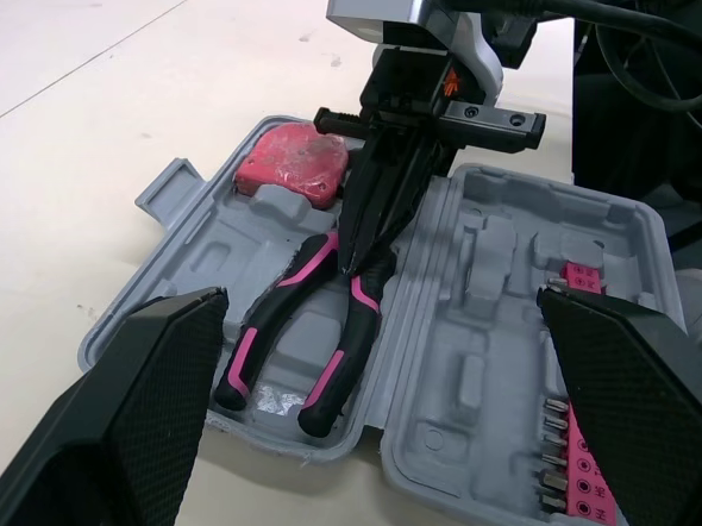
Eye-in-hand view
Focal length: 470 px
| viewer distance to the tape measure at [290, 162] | 27.9 centimeters |
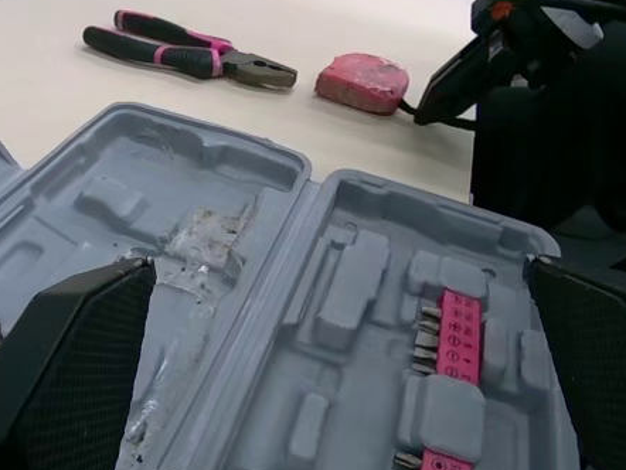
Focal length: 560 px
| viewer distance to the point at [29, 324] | 6.8 centimeters |
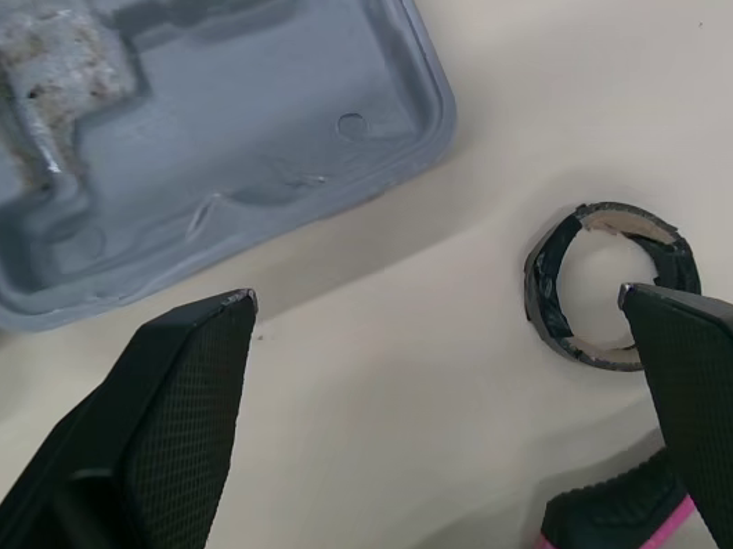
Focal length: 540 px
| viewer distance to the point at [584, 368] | 15.2 centimeters |
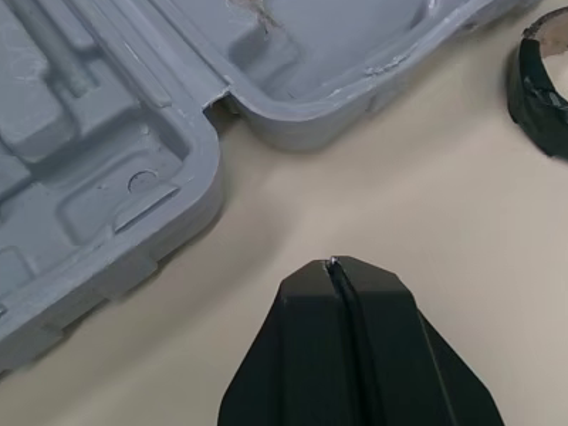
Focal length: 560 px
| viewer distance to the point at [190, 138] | 12.6 centimeters |
